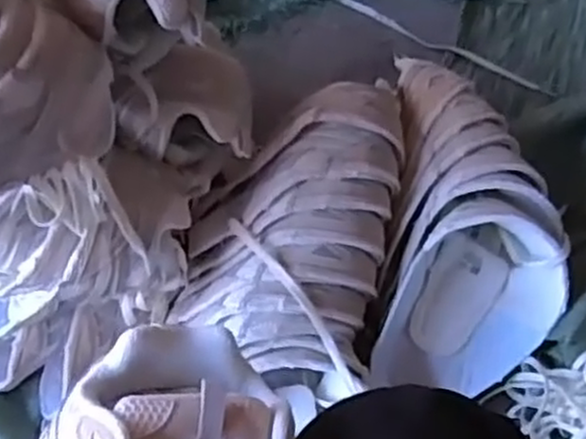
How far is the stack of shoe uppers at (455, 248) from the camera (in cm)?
78.1
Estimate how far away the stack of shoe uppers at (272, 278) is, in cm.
74.5
